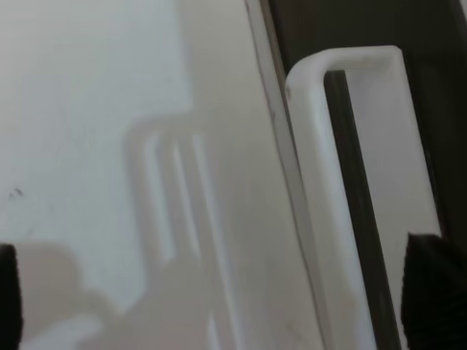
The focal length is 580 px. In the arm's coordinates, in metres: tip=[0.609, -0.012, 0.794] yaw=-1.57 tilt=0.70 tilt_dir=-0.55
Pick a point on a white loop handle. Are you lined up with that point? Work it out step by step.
White loop handle: pixel (306, 168)
Where the gripper would land, going straight down: (124, 260)
Gap right in the image ≈ 0.026 m
Gap up in the image ≈ 0.023 m
Image right, in the arm's axes = (cos(yaw), sin(yaw)) = (cos(-1.57), sin(-1.57)) = (0.001, -1.000)
Image up, in the arm's axes = (-sin(yaw), cos(yaw)) = (1.000, 0.001)
Move = gap right * image right + gap up * image up = 0.026 * (0.001, -1.000) + 0.023 * (1.000, 0.001) = (0.023, -0.026) m
Goal = tip + move = (0.609, -0.012) + (0.023, -0.026) = (0.632, -0.038) m
Length of the move = sqrt(0.023^2 + (-0.026)^2) = 0.035 m
Lined up (within 0.02 m)? 0.035 >= 0.02, so no
